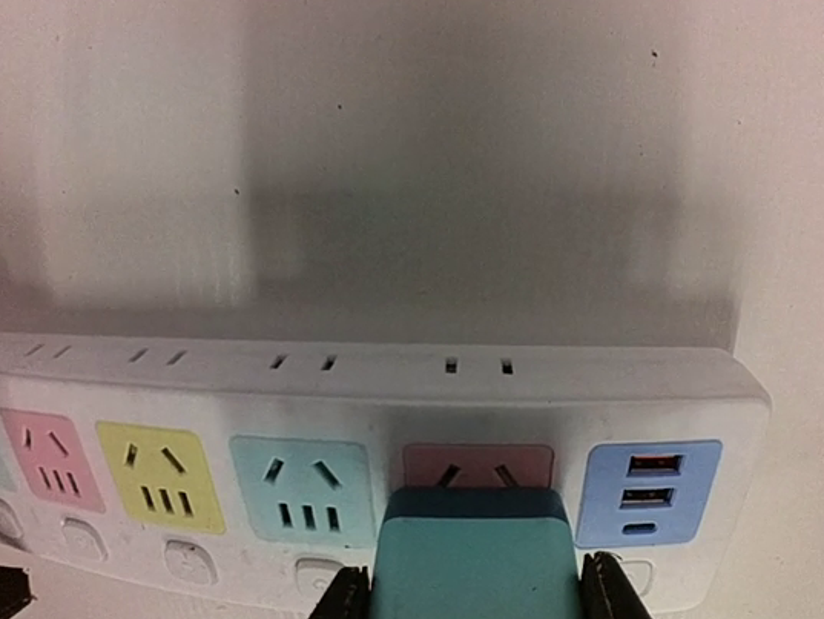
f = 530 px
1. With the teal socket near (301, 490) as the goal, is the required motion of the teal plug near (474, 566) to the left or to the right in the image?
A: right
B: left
B
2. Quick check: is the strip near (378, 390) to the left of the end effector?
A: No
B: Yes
B
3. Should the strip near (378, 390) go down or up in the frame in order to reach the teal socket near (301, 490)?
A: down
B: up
A
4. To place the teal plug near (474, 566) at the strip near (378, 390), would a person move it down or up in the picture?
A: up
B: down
A
